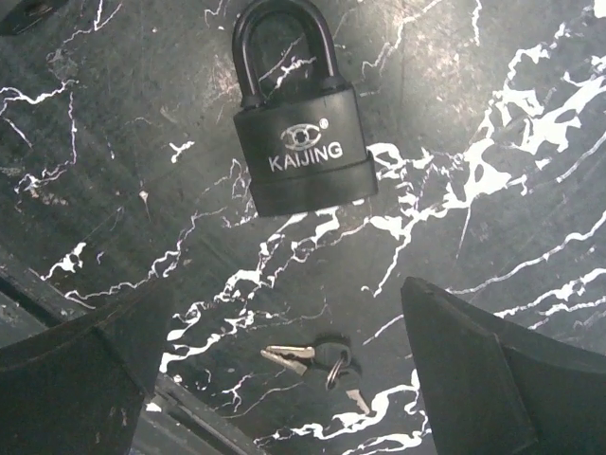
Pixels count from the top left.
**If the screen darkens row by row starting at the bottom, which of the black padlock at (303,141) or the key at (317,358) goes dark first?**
The key.

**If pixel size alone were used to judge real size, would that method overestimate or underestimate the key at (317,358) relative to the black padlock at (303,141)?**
Underestimate.

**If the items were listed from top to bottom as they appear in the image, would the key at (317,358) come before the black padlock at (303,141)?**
No.

